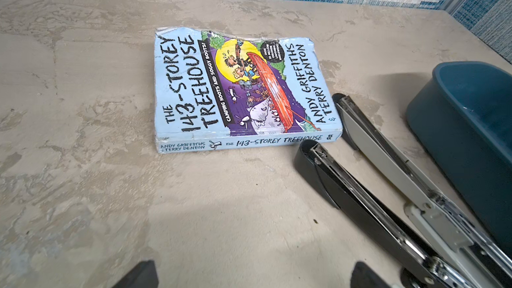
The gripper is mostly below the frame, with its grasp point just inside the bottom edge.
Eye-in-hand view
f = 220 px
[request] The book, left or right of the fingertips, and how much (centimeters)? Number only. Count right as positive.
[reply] -0.6
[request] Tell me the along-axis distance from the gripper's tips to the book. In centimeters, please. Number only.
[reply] 17.7
